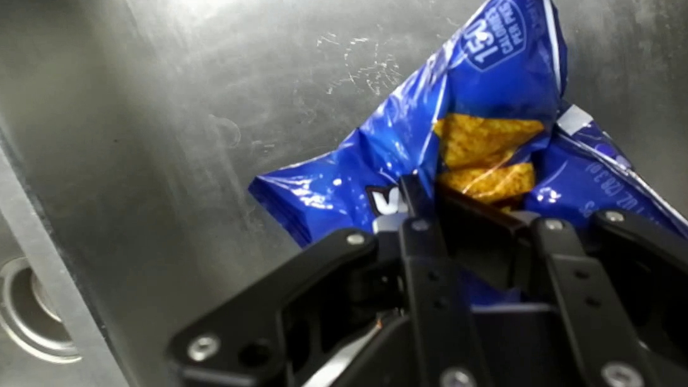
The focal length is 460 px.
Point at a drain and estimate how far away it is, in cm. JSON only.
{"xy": [28, 318], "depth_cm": 47.0}
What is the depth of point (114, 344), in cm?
27.1
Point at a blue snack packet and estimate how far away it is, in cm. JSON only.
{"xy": [460, 125], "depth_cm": 15.0}
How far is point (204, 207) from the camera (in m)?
0.368
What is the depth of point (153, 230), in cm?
32.4
